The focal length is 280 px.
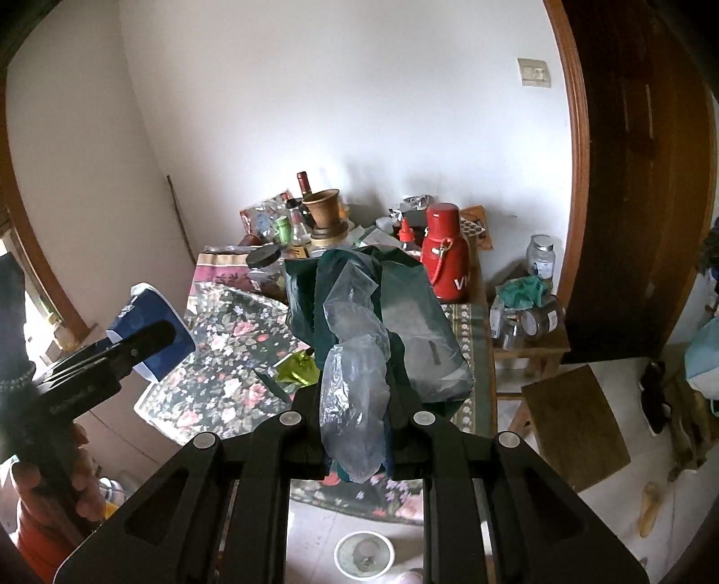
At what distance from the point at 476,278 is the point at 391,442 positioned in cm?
59.9

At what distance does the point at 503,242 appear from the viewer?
77.9cm

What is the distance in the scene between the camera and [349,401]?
0.081m

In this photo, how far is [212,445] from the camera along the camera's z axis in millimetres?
63

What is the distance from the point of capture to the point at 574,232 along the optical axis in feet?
2.140

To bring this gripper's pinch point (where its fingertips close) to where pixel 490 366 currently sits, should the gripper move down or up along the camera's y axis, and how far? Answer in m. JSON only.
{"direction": "down", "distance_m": 0.078}

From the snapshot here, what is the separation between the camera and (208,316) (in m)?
0.675

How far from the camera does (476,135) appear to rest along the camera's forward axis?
611 mm

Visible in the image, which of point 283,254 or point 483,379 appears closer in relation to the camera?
point 483,379

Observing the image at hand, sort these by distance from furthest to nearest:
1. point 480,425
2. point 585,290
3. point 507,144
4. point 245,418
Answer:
1. point 585,290
2. point 507,144
3. point 245,418
4. point 480,425

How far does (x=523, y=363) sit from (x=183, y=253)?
5.382 ft

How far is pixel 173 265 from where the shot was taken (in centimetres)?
105.2

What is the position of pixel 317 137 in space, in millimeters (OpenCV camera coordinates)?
(-102, -486, 739)

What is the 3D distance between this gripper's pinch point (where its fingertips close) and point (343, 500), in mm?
285

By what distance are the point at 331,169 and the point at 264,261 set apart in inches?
15.15

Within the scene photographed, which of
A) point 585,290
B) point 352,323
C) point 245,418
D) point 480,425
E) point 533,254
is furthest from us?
point 585,290

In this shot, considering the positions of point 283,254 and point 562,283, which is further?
point 562,283

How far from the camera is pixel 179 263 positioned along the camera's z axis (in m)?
1.083

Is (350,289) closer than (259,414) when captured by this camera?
Yes

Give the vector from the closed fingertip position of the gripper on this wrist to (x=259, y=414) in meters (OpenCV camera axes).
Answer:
(-0.163, 0.171, 0.312)

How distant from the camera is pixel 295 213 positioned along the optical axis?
0.675 metres

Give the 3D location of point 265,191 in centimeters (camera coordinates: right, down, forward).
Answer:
(-30.1, -37.5, 90.1)

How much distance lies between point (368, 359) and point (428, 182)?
77.9cm

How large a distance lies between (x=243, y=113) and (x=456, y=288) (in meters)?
0.846

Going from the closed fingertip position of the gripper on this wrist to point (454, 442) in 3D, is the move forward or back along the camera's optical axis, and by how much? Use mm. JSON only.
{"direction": "back", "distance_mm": 64}

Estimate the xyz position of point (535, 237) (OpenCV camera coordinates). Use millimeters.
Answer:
(578, -188, 714)

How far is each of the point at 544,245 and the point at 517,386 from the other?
0.680m
